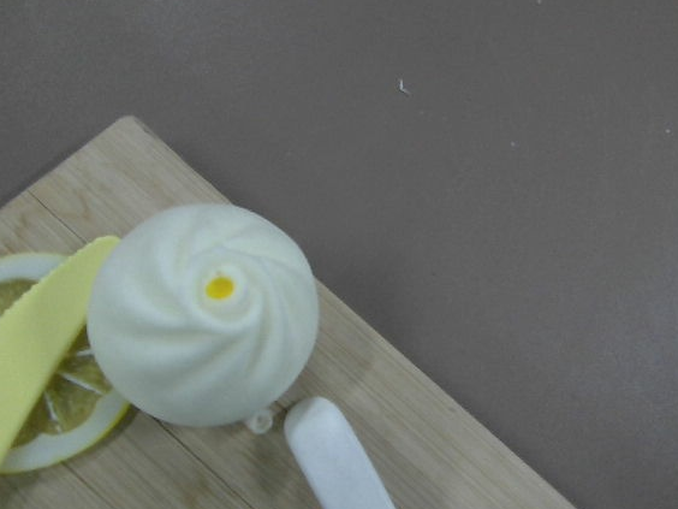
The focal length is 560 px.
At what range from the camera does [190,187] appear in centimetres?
17.8

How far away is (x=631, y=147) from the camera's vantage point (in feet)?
0.825

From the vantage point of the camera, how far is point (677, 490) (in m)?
0.202

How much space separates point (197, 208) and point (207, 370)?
4.3 centimetres

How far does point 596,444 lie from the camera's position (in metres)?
0.200

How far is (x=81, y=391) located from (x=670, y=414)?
8.13 inches

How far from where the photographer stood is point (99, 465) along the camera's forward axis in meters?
0.147

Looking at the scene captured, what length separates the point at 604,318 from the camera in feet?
0.716

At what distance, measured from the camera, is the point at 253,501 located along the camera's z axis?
154 mm

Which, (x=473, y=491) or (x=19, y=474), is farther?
(x=473, y=491)

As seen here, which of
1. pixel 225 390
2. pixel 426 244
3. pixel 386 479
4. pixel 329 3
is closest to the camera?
pixel 225 390

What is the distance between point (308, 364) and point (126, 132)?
0.093 meters

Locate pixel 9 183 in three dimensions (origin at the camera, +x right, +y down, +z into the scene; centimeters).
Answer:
(-10.6, -2.3, 18.1)

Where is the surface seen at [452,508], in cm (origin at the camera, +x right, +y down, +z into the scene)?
(3.4, 7.6, 16.6)

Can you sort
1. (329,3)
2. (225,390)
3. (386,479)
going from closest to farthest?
(225,390), (386,479), (329,3)

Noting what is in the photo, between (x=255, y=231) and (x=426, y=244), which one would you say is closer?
(x=255, y=231)

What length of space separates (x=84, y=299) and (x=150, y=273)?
3.3 cm

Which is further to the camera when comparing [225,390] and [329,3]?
[329,3]

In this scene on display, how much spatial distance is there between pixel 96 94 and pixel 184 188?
55mm

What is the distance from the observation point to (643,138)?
0.836 ft

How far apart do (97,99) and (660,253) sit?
9.09 inches

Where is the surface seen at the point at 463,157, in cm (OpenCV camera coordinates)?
(5.1, -4.0, 22.8)

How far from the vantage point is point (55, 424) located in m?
0.144
